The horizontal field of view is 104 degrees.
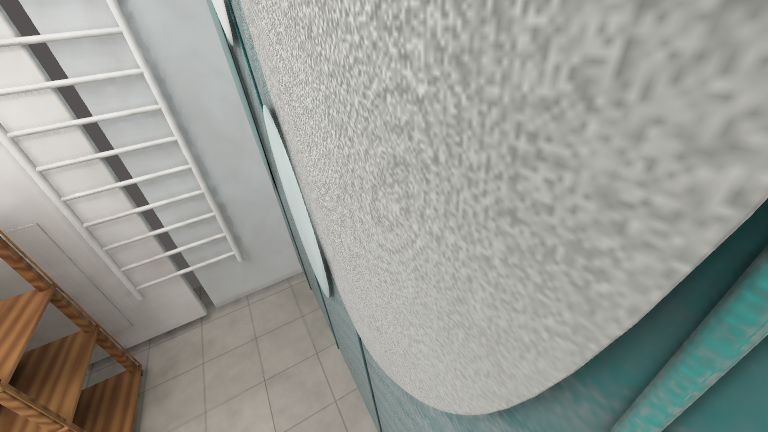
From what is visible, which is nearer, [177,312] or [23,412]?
[23,412]

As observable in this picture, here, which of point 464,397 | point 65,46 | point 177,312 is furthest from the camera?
point 177,312

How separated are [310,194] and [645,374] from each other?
18.55 inches

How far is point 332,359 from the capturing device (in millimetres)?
1698

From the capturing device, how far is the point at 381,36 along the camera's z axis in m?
0.15

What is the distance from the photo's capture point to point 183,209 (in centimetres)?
167.9

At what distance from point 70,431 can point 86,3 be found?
1.64 metres

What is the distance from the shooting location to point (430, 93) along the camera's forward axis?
13.3 centimetres

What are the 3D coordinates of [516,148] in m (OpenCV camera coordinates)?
(0.046, -0.023, 0.104)

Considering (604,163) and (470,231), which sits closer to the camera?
(604,163)

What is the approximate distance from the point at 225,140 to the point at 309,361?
130.9 cm

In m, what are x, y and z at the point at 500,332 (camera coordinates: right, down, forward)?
(0.060, 0.060, 0.154)

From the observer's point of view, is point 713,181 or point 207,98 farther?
point 207,98

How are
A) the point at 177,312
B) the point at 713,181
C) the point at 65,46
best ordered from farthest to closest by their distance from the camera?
1. the point at 177,312
2. the point at 65,46
3. the point at 713,181

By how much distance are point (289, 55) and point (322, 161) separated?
4.47 inches

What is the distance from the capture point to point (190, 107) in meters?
1.48

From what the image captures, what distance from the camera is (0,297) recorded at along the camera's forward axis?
141.5 cm

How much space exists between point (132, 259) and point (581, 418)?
207.8 centimetres

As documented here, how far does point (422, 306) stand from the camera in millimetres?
234

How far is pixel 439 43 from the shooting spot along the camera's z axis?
11.7cm

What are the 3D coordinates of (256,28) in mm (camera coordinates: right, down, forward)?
(-180, -265, 424)

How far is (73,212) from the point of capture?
139.8 cm

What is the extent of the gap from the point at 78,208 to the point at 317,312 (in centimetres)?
132.6
